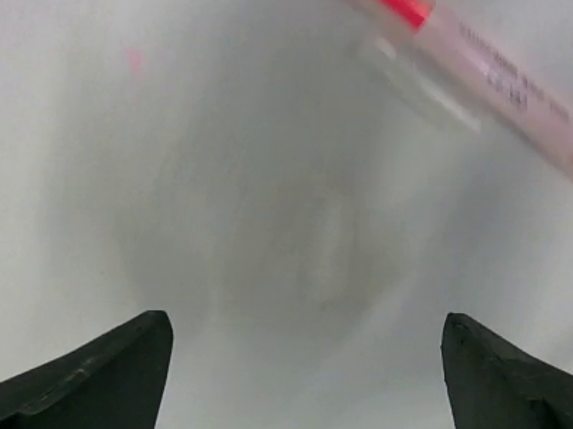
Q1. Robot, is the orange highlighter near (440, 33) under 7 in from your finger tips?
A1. Yes

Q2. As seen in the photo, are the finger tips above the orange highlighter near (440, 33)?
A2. No

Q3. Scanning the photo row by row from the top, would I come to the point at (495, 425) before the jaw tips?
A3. No

